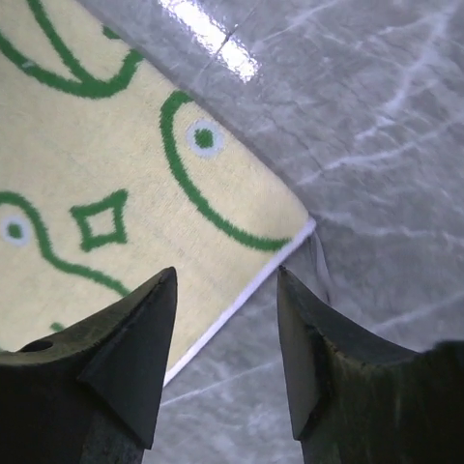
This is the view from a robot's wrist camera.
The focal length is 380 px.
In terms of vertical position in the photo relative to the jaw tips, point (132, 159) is further up.
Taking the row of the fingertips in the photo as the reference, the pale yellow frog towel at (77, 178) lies above it.
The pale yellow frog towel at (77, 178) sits 13 centimetres from the gripper's fingertips.
